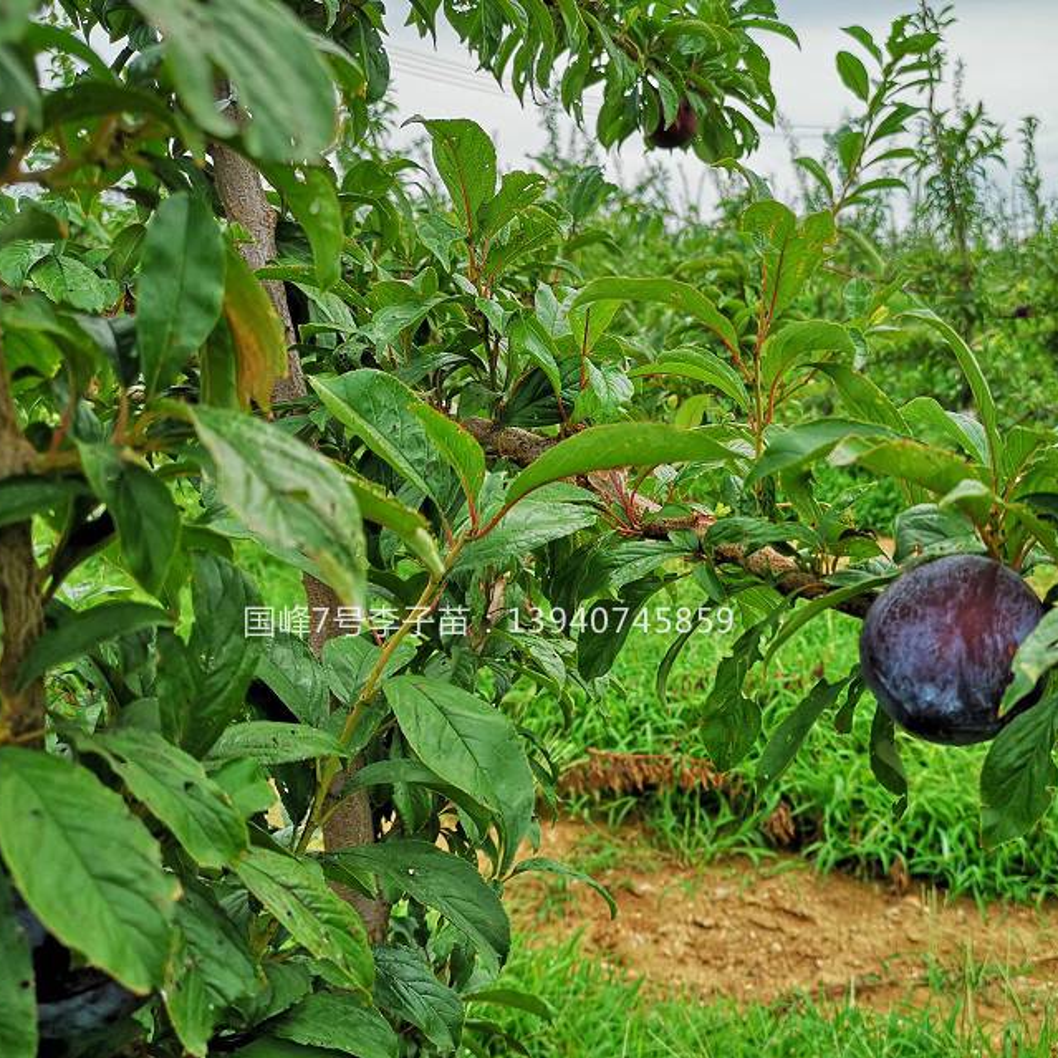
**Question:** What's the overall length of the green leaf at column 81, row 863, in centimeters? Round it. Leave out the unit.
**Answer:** 7

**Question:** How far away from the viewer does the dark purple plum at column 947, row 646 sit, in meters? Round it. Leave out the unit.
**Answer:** 0.60

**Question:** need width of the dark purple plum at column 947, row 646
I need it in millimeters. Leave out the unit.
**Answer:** 60

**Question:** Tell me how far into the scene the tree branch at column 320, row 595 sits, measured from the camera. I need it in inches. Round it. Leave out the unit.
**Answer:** 36

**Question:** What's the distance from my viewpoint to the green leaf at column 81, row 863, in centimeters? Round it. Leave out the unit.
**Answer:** 47

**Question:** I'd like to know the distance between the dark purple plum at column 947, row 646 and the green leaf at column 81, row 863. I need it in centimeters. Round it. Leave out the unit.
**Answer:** 29

